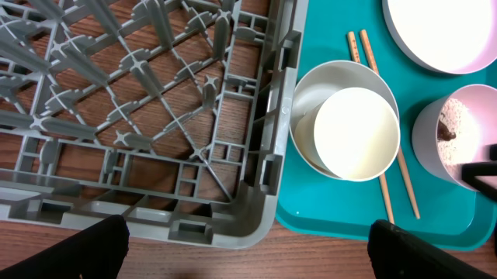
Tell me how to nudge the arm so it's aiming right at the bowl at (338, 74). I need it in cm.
To line the gripper up with the bowl at (338, 74), it should move 9.3 cm to the right and 1.8 cm up.

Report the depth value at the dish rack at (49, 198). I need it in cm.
Along the camera's viewing axis, the dish rack at (49, 198) is 17.6 cm out.

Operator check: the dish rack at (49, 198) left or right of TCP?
To reach the dish rack at (49, 198), the hand has to go left.

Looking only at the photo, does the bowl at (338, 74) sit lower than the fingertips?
No.

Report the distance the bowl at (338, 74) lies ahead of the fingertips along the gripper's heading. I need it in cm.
Along where the gripper points, the separation between its tips and the bowl at (338, 74) is 19.4 cm.

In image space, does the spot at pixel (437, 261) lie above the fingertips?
No.

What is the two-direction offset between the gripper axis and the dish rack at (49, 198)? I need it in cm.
To line the gripper up with the dish rack at (49, 198) in its own frame, it should move 14.0 cm to the left and 4.2 cm down.

